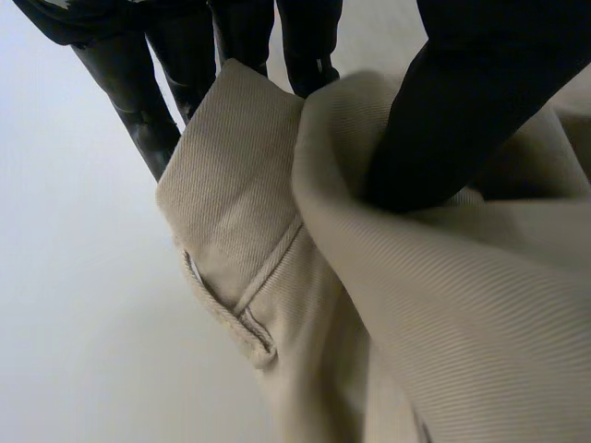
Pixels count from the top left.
Operator: Depth estimate for the point at (173, 420), please. No need to be exact. Say it as you would aloud.
Robot: four hundred fifty-six millimetres
Operator: For the log: distance between the point at (173, 420) and the point at (374, 39)? No need to be exact. Say it as you would aloud.
Robot: five hundred seventy-seven millimetres
Operator: Let me check the distance from the point at (404, 30) to the point at (32, 235). No need to be exact. Say it as you would aloud.
Robot: six hundred ten millimetres
